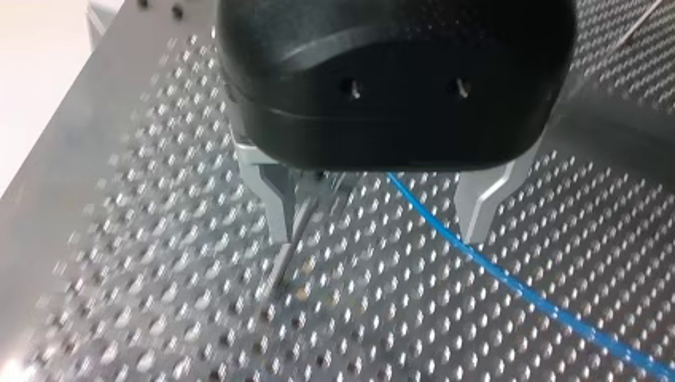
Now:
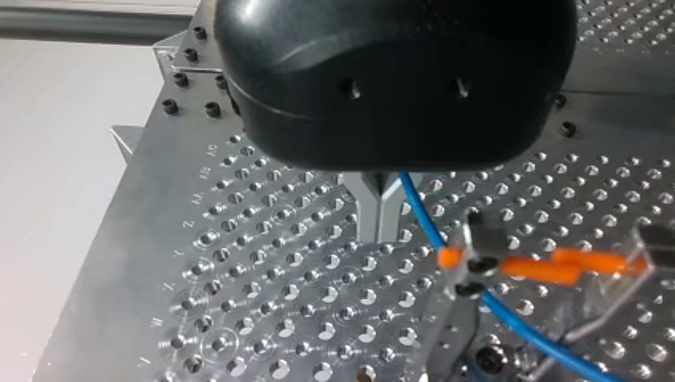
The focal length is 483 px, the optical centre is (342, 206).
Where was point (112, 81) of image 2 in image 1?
out of view
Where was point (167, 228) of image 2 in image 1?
[129, 95]
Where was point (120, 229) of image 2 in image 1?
[90, 88]
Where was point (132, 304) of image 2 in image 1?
[97, 143]
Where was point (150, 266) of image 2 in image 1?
[112, 120]
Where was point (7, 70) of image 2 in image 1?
out of view
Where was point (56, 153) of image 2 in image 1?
[34, 16]
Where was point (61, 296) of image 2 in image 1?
[37, 127]
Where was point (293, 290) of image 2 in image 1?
[219, 159]
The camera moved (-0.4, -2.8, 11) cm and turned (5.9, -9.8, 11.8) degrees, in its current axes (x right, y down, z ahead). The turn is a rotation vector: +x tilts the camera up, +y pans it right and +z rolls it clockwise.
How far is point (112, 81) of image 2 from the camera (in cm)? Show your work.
Same point in image 1: out of view, so can't triangulate
Depth ≈ 41.1 cm
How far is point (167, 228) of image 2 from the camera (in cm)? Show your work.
Same point in image 1: (129, 95)
Lens distortion: small
Corrected for the turn = (129, 95) rotated by (-5.9, 9.8, -11.8) degrees = (212, 185)
Disparity in x = 212 − 167 = 45 px
Pixels from centre = 212 − 342 = -130 px
Depth = (focal length × move right − pixels from centre × move ahead) ÷ disparity = (483 × (-0.4) − (-130) × 11) ÷ 45 = (-193.2 − (-1430)) ÷ 45 = 1236.8 ÷ 45 = 27.5 cm
